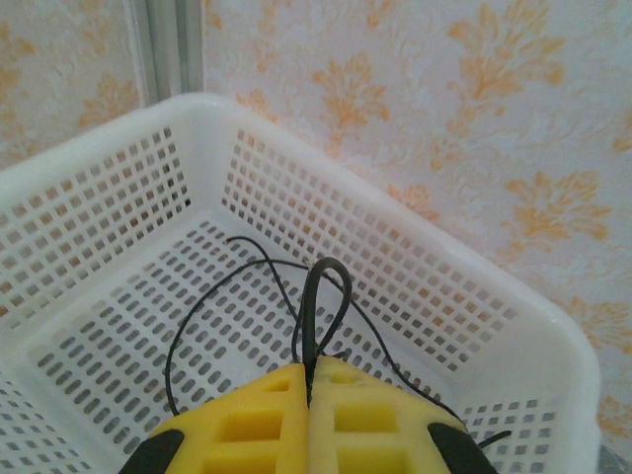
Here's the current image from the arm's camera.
What's the camera depth reading for pixel (249, 80) (cm)? A rough figure will do. Answer in JSON.
Answer: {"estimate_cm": 30}
What distance separates the white basket near (99, 207) from the camera (cm)? A rough figure will do. Answer in JSON.
Answer: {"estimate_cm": 28}
How far off is pixel (62, 152) from whoever took this picture (cm)? A rough figure will do. Answer in JSON.
Answer: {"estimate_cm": 25}
Any idea how far pixel (122, 147) is from the white basket near (99, 207) (cm)? A rough figure will do. Answer in JSON.
Answer: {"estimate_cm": 5}
Report the depth value at pixel (153, 338). I need it in cm. A rough figure will do. Answer in JSON.
Answer: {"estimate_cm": 29}
Give me the depth of pixel (107, 78). I need it in cm. A rough figure will do. Answer in JSON.
Answer: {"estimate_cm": 28}
Next, the distance between pixel (388, 123) and pixel (58, 90). I need it in cm. A rough figure will do. Answer in JSON.
Answer: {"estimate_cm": 22}
Quick check: how far is pixel (153, 338) from pixel (249, 80) (cm)? A rough figure will do. Answer in JSON.
Answer: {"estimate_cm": 21}
